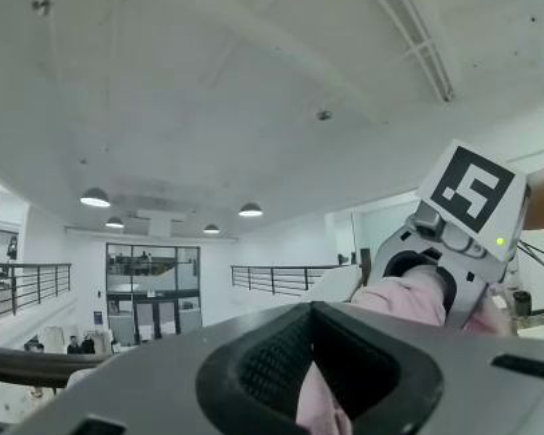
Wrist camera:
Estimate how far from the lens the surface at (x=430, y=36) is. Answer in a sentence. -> The z-distance from the camera to the surface at (x=430, y=36) is 1255 mm.
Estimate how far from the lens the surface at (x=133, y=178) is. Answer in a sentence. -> The z-distance from the camera to the surface at (x=133, y=178) is 4965 mm.
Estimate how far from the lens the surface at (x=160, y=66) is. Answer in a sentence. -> The z-distance from the camera to the surface at (x=160, y=66) is 2175 mm.
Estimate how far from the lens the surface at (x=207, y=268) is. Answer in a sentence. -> The z-distance from the camera to the surface at (x=207, y=268) is 7921 mm.
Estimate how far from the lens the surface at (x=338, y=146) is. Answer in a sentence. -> The z-distance from the camera to the surface at (x=338, y=146) is 3942 mm.
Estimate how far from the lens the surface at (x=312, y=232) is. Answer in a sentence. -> The z-distance from the camera to the surface at (x=312, y=232) is 5072 mm.
